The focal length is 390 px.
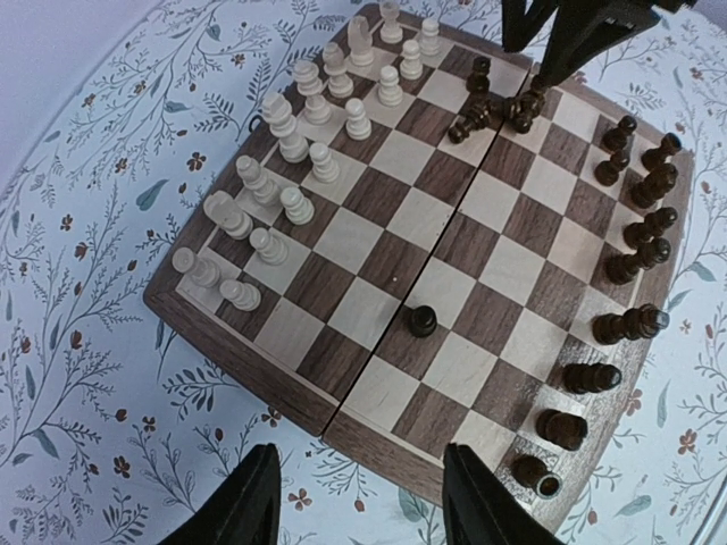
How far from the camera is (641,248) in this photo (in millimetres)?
163

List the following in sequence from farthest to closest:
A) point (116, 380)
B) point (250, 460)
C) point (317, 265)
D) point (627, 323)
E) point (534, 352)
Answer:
point (116, 380) > point (317, 265) > point (534, 352) > point (627, 323) > point (250, 460)

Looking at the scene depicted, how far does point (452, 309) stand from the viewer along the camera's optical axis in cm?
19.8

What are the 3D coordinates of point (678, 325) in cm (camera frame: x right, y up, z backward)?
(21.8, -4.0, -20.2)

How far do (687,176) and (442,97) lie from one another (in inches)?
7.41

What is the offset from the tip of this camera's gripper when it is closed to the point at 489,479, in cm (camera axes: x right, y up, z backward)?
(2.8, 0.5, 2.1)

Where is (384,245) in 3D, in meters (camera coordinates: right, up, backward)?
(0.013, 0.012, -0.211)

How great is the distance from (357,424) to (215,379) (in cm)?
9.9

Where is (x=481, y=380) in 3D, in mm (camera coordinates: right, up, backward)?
(62, -59, -187)

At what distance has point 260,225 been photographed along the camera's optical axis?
8.82 inches

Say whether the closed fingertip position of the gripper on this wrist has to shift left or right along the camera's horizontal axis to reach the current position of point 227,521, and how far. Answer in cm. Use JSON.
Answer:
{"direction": "left", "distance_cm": 2.6}

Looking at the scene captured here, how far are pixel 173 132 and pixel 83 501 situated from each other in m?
0.31

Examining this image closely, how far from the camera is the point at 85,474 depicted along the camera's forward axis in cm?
21.7

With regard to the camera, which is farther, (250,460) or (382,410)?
(382,410)

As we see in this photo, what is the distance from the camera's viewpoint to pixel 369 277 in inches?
8.18

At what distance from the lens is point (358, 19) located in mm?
216

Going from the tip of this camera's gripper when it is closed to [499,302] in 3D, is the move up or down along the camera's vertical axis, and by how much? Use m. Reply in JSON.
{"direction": "up", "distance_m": 0.033}

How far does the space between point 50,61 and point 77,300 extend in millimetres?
289

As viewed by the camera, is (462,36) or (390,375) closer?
(390,375)

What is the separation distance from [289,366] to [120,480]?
17.0 centimetres

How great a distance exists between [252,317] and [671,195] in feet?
0.92

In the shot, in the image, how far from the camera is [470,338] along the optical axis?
0.19 meters

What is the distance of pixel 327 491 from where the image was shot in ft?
0.67

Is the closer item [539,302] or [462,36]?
[539,302]

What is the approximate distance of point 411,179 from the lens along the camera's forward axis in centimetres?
22.0

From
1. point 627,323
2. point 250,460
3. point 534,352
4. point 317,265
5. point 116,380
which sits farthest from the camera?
point 116,380

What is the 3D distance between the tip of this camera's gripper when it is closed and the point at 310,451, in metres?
0.13
